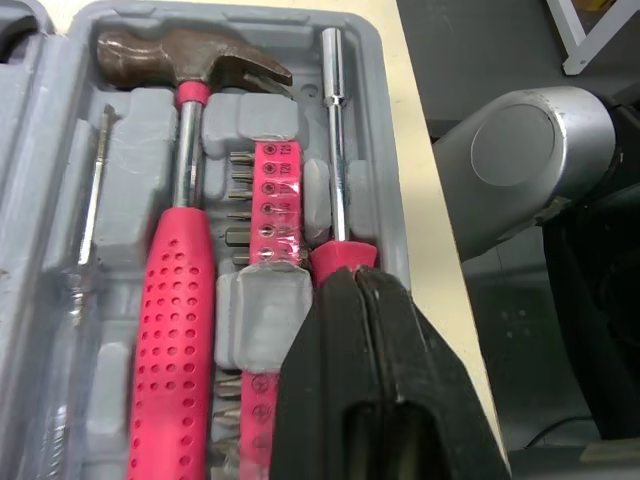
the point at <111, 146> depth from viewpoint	13.3 centimeters
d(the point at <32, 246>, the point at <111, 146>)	4.1 centimeters
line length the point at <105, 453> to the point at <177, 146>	9.8 centimeters
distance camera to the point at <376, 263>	12.9 centimeters
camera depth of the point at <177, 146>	13.9 centimeters
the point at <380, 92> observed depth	15.0 centimeters
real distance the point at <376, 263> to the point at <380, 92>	6.8 centimeters
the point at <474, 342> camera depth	14.0 centimeters
